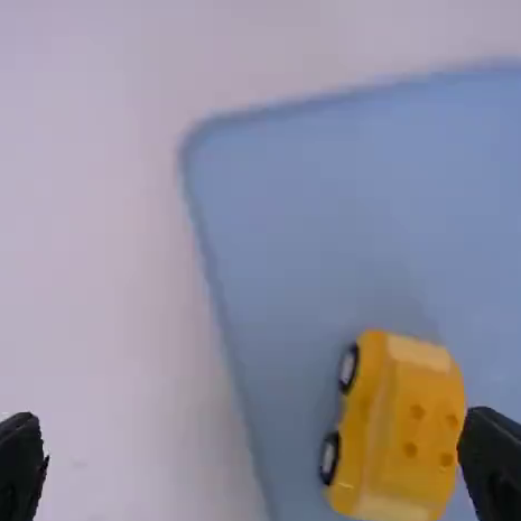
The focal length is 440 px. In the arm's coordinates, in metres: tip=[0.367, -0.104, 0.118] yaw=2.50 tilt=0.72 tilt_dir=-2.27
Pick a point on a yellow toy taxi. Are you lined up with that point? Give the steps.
Yellow toy taxi: pixel (406, 430)
Where the gripper would land, going straight down: (241, 409)
Gap right in the image ~ 0.072 m
Gap up in the image ~ -0.009 m
Image right, in the arm's axes = (cos(yaw), sin(yaw)) = (cos(2.50), sin(2.50)) = (-0.801, 0.598)
Image up, in the arm's axes = (-sin(yaw), cos(yaw)) = (-0.598, -0.801)
Move = gap right * image right + gap up * image up = 0.072 * (-0.801, 0.598) + (-0.009) * (-0.598, -0.801) = (-0.052, 0.050) m
Goal = tip + move = (0.367, -0.104) + (-0.052, 0.050) = (0.315, -0.054) m
Length of the move = sqrt((-0.052)**2 + 0.050**2) = 0.072 m
Lined up (within 0.02 m)? 0.072 >= 0.02, so no
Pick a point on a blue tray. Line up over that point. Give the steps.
Blue tray: pixel (316, 202)
Where the gripper would land, going straight down: (241, 409)
Gap right in the image ~ 0.048 m
Gap up in the image ~ 0.125 m
Image right, in the arm's axes = (cos(yaw), sin(yaw)) = (cos(2.50), sin(2.50)) = (-0.801, 0.598)
Image up, in the arm's axes = (-sin(yaw), cos(yaw)) = (-0.598, -0.801)
Move = gap right * image right + gap up * image up = 0.048 * (-0.801, 0.598) + 0.125 * (-0.598, -0.801) = (-0.113, -0.071) m
Goal = tip + move = (0.367, -0.104) + (-0.113, -0.071) = (0.254, -0.175) m
Length of the move = sqrt((-0.113)**2 + (-0.071)**2) = 0.133 m
Lined up before moving (within 0.02 m)? 0.133 >= 0.02, so no
